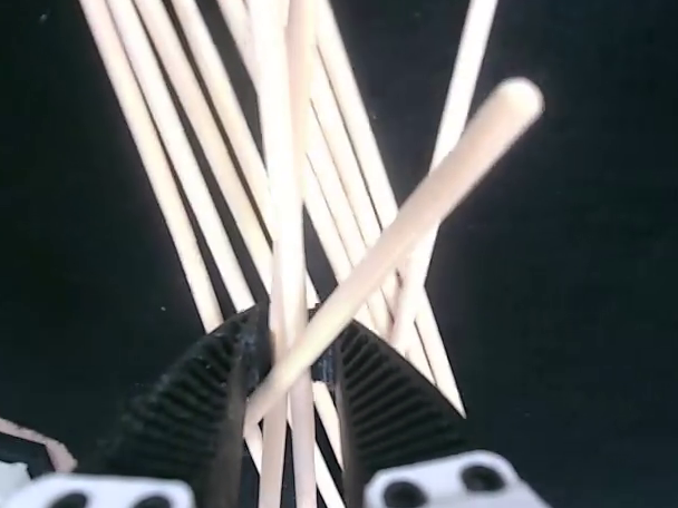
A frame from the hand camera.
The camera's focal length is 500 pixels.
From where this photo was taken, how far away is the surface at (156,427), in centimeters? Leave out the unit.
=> 9.0
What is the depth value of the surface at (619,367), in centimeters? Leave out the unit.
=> 16.5
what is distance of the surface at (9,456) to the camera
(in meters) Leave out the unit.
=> 0.163
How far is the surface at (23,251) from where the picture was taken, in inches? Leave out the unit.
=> 5.8
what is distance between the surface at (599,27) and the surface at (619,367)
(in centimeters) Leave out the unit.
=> 10.5
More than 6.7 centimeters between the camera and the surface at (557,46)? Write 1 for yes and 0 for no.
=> 1
